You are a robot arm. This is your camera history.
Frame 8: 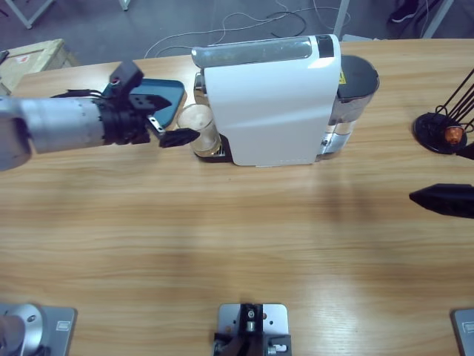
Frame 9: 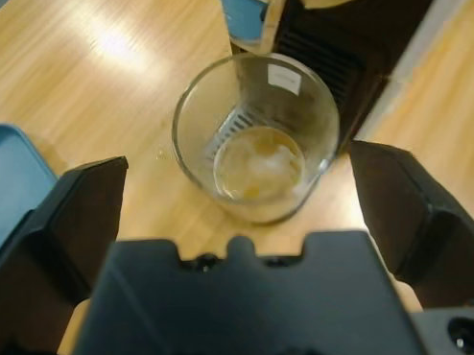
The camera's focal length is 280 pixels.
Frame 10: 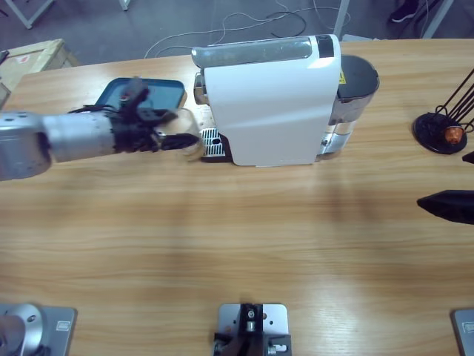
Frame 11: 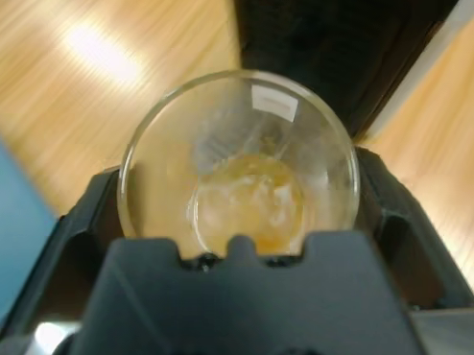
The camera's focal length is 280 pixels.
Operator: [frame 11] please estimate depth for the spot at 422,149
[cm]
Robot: 19.6 cm
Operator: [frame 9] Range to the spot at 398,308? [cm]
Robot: 4.6 cm
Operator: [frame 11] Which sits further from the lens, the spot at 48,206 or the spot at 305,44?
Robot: The spot at 48,206
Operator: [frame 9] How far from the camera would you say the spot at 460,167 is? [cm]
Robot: 21.5 cm
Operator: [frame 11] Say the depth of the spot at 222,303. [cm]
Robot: 4.8 cm
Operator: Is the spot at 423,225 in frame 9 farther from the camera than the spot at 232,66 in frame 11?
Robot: No
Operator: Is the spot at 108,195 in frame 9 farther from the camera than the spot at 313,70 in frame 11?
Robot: No
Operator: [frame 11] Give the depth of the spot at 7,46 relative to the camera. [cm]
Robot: 25.5 cm
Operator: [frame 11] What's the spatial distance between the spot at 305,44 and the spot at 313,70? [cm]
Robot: 1.6 cm
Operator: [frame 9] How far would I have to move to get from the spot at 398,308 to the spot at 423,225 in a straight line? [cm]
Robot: 3.9 cm
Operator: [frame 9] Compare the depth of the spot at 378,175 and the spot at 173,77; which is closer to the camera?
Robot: The spot at 378,175
